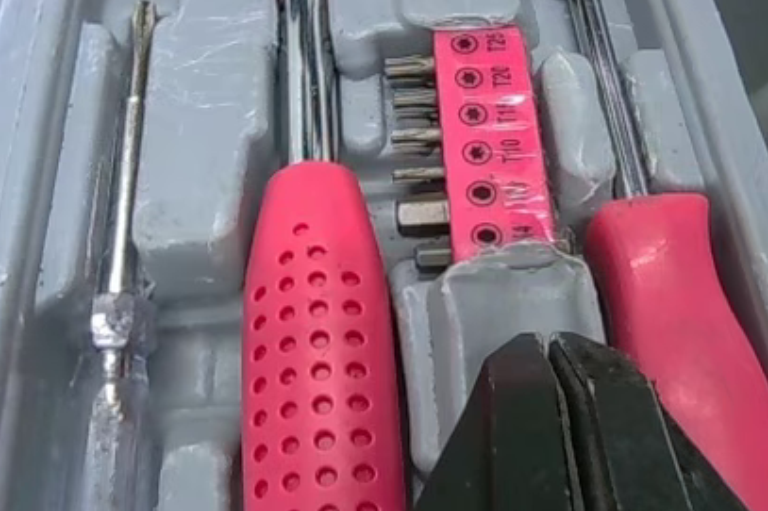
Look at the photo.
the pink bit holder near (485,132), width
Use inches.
0.6
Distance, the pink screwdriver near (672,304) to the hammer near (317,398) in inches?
2.0
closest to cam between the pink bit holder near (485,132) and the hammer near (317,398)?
hammer
